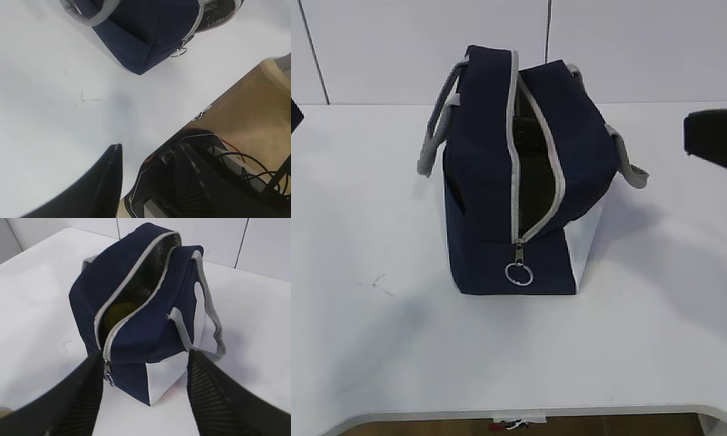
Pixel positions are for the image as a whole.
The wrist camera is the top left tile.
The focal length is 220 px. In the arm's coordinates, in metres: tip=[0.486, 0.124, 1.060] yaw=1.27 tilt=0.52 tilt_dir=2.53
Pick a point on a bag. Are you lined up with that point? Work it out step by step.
Bag: at (146, 31)
Spot straight below the gripper: (120, 138)
Offset right in the image ≈ 0.019 m
Offset up in the image ≈ 0.129 m
Image right, in the arm's axes = (cos(yaw), sin(yaw)) = (cos(1.27), sin(1.27)) = (0.296, 0.955)
Image up, in the arm's axes = (-sin(yaw), cos(yaw)) = (-0.955, 0.296)
Move = offset right × image right + offset up × image up = 0.019 × (0.296, 0.955) + 0.129 × (-0.955, 0.296) = (-0.118, 0.056) m
New position = tip + move = (0.486, 0.124) + (-0.118, 0.056) = (0.368, 0.180) m
Length of the move = √((-0.118)² + 0.056²) = 0.131 m
Lined up (within 0.02 m)? 0.131 ≥ 0.02, so no
